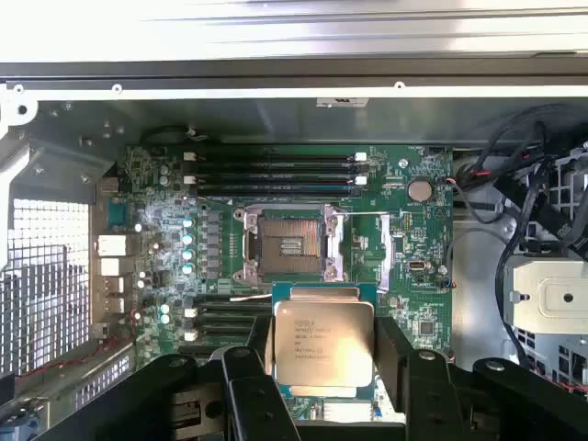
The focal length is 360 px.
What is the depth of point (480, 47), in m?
0.16
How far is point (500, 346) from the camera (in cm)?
32.9
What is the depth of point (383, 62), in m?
0.17
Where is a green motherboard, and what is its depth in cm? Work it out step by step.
Pixel: (231, 220)
Opposite edges: (133, 256), (449, 242)
Span in the image = sqrt((449 - 133)^2 + (256 - 242)^2) = 316 px
Real span: about 28.4 cm
Distance from the camera = focal length * real span / span in the image = 360 * 28.4 / 316 = 32.4 cm
